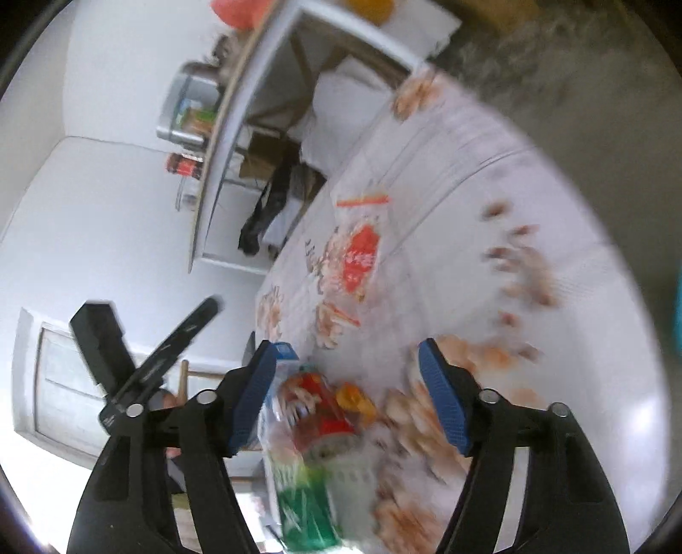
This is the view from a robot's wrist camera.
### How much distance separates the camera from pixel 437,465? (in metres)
0.14 m, roughly.

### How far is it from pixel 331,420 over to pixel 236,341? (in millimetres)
~1515 mm

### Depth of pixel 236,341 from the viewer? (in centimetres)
That's 155 cm.

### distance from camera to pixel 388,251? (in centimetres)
Depth: 25 cm.

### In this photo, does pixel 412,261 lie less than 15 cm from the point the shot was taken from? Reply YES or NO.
NO

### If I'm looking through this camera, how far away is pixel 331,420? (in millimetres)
Roughly 233 mm from the viewpoint.

